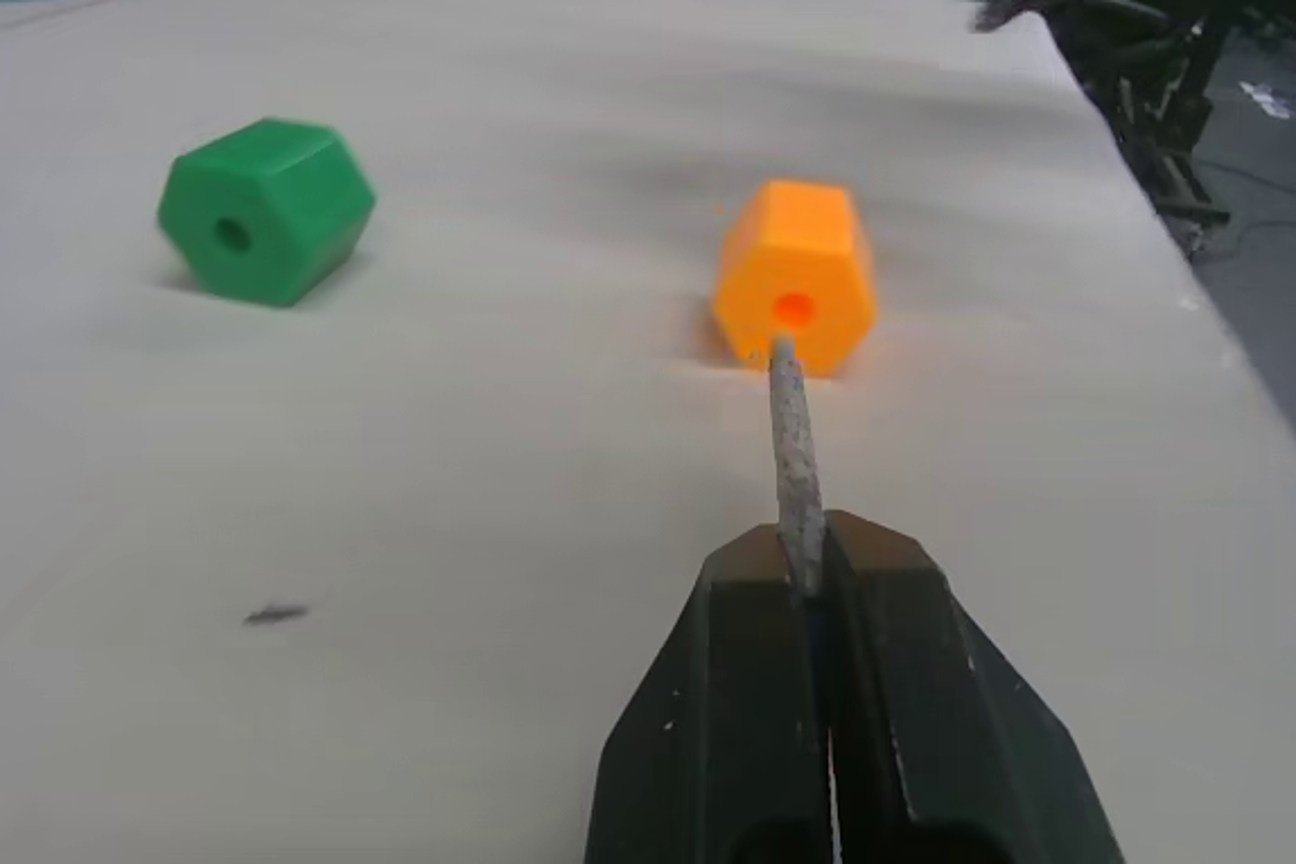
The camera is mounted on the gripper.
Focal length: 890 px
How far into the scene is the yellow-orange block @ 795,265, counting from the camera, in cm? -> About 16.5 centimetres
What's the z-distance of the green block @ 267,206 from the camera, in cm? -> About 16.6 centimetres
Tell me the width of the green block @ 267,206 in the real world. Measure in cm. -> About 3.8 centimetres
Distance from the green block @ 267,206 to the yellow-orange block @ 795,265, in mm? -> About 100 millimetres
